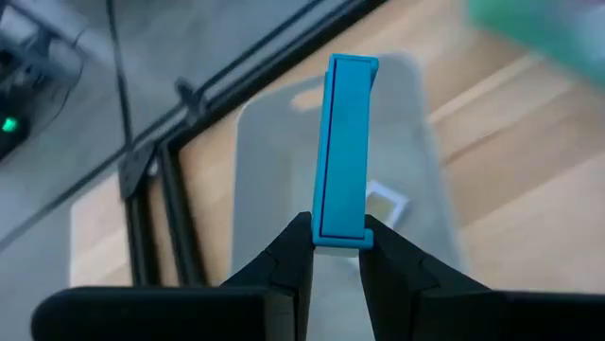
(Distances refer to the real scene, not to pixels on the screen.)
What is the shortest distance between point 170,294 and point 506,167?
0.255 metres

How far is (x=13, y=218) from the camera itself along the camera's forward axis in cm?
206.6

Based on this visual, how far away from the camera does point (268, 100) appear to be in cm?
24.0

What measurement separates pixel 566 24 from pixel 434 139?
0.403ft

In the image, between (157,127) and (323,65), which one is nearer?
(323,65)

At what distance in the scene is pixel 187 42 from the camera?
203.3 cm

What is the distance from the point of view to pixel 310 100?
24.6 cm

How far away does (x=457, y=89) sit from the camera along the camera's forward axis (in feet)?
0.874

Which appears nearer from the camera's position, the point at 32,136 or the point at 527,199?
the point at 527,199

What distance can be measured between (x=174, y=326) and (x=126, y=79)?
2.575 m

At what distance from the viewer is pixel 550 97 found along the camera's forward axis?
9.21 inches

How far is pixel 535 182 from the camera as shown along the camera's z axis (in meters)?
0.216

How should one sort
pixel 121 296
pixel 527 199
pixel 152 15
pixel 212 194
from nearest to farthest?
pixel 121 296, pixel 527 199, pixel 212 194, pixel 152 15

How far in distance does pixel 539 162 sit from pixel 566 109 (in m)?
0.047

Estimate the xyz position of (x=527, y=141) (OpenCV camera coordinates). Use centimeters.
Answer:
(16.7, -2.4, 22.9)

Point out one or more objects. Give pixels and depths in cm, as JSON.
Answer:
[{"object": "teal bar", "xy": [344, 142], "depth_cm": 8.9}, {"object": "grey tray", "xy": [283, 151], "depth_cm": 28.5}]

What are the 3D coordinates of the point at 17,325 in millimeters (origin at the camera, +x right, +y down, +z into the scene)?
(-1543, 812, 1631)

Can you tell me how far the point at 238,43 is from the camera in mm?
1810
